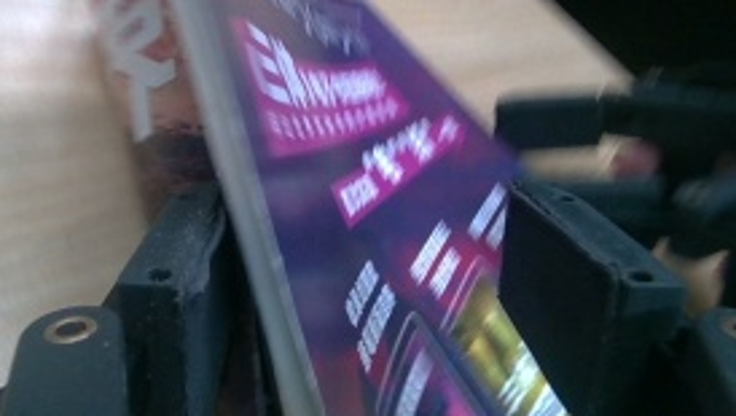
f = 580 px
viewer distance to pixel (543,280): 9 centimeters
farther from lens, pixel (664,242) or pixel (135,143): pixel (664,242)
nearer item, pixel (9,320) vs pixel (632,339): pixel (632,339)
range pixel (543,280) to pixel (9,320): 9 centimeters
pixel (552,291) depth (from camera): 9 centimeters
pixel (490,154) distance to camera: 22 centimeters
